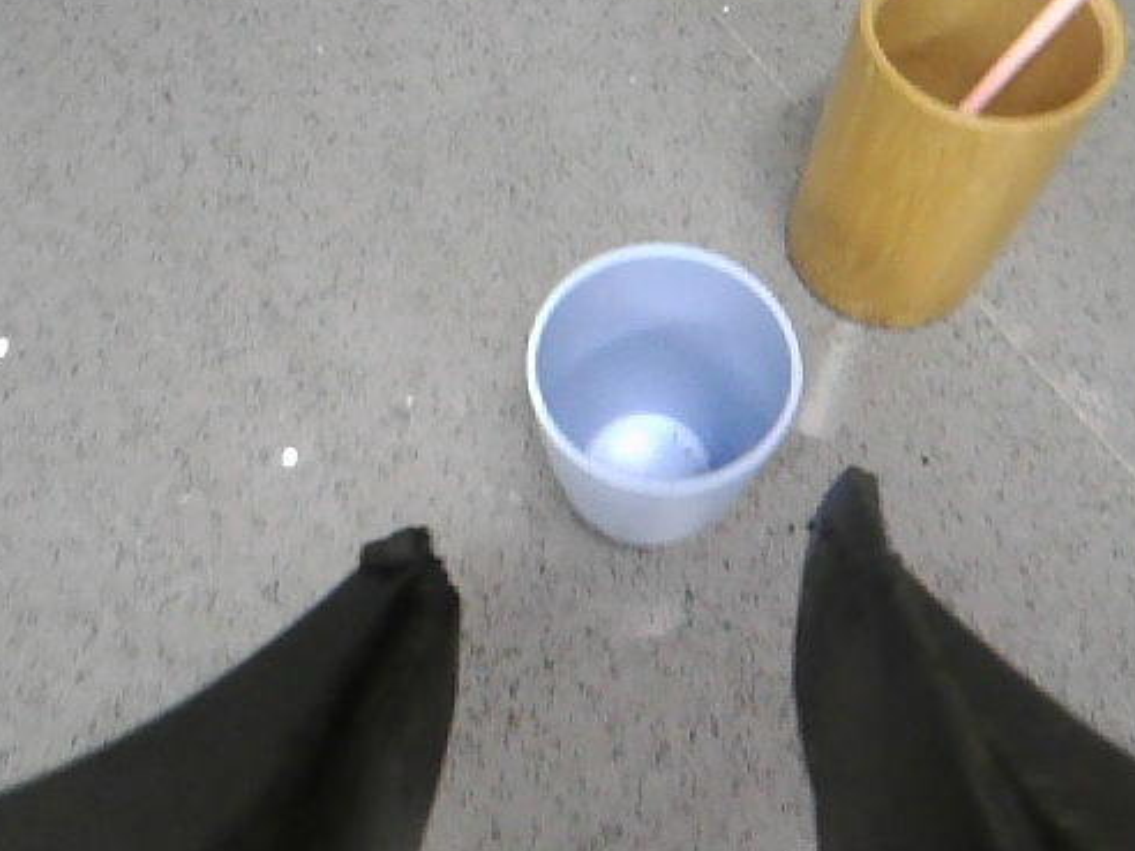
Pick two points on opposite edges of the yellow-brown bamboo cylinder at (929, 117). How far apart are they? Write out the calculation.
True span ≈ 7.6 cm
Endpoints: (845, 61), (1040, 192)
Span in the image = √((1040 − 845)² + (192 − 61)²) = 235 px
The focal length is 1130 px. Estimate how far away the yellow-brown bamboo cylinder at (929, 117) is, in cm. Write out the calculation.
Distance from the camera = focal length × true span ÷ span in the image = 1130 × 7.6 ÷ 235 = 36.5 cm
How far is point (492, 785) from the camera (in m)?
0.37
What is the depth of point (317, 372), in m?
0.43
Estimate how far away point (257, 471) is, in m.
0.41
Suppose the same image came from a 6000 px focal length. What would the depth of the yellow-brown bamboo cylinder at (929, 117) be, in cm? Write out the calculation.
Distance from the camera = focal length × true span ÷ span in the image = 6000 × 7.6 ÷ 235 = 194.0 cm
